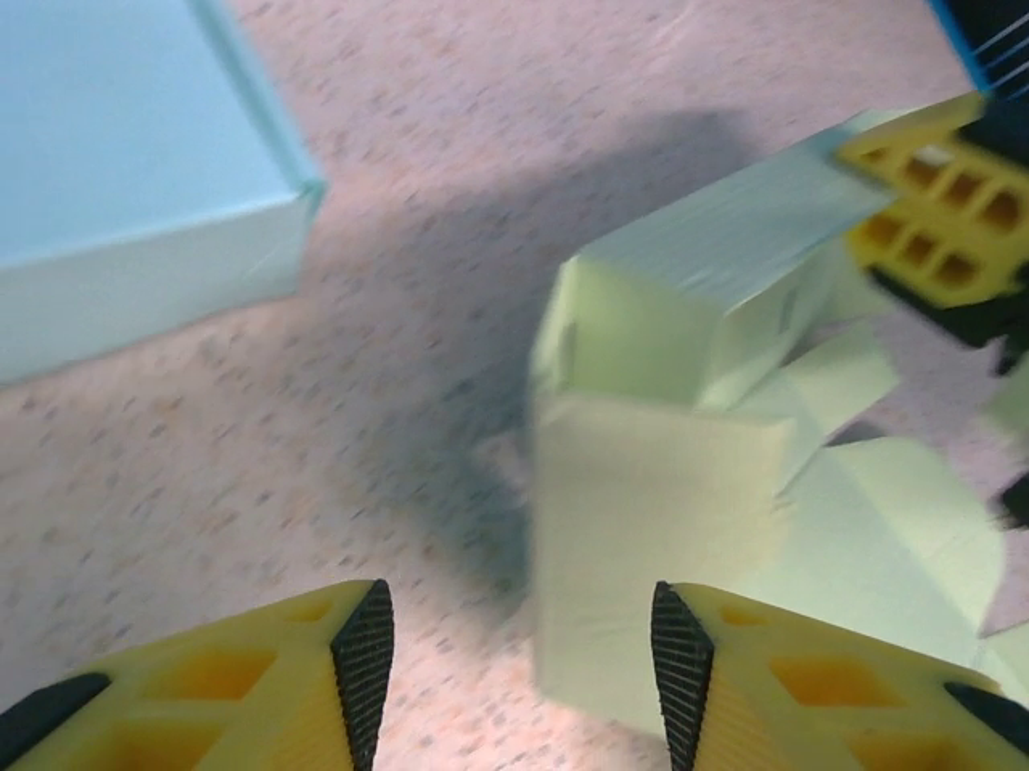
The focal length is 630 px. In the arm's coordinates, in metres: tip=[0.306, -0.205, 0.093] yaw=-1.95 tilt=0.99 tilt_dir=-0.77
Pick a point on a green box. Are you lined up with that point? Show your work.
Green box: pixel (676, 482)
Going straight down, the gripper lands at: (364, 630)
Gap right in the image ≈ 0.023 m
Gap up in the image ≈ 0.021 m
Image right, in the arm's axes = (cos(yaw), sin(yaw)) = (cos(-1.95), sin(-1.95)) = (-0.370, -0.929)
Image up, in the arm's axes = (-sin(yaw), cos(yaw)) = (0.929, -0.370)
Move = gap right × image right + gap up × image up = 0.023 × (-0.370, -0.929) + 0.021 × (0.929, -0.370) = (0.011, -0.029) m
Goal = tip + move = (0.306, -0.205) + (0.011, -0.029) = (0.317, -0.234) m
Length of the move = √(0.011² + (-0.029)²) = 0.031 m
Lined up (within 0.02 m)? 0.031 ≥ 0.02, so no
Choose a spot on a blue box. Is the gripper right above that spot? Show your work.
Blue box: pixel (129, 163)
Going straight down, the gripper lands at: (364, 630)
Gap right in the image ≈ -0.071 m
Gap up in the image ≈ 0.087 m
Image right, in the arm's axes = (cos(yaw), sin(yaw)) = (cos(-1.95), sin(-1.95)) = (-0.370, -0.929)
Image up, in the arm's axes = (-sin(yaw), cos(yaw)) = (0.929, -0.370)
Move = gap right × image right + gap up × image up = -0.071 × (-0.370, -0.929) + 0.087 × (0.929, -0.370) = (0.107, 0.034) m
Goal = tip + move = (0.306, -0.205) + (0.107, 0.034) = (0.413, -0.171) m
Length of the move = √(0.107² + 0.034²) = 0.112 m
Lined up (within 0.02 m)? 0.112 ≥ 0.02, so no
